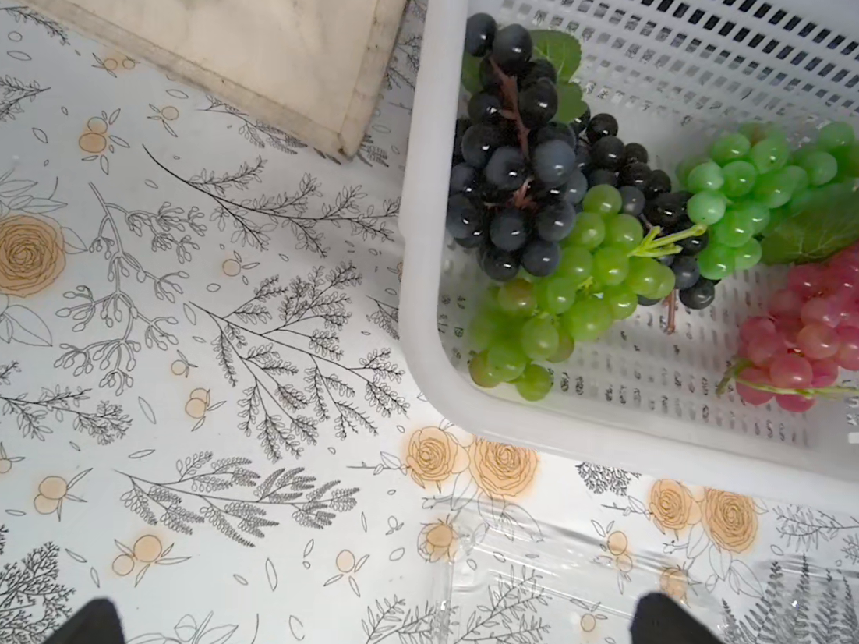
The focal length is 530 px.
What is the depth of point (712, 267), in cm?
29.6
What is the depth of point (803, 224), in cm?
31.4
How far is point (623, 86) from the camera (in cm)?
33.3
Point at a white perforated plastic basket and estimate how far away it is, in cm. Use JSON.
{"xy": [718, 39], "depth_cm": 30.5}
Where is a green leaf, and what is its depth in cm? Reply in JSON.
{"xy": [843, 214], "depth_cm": 30.6}
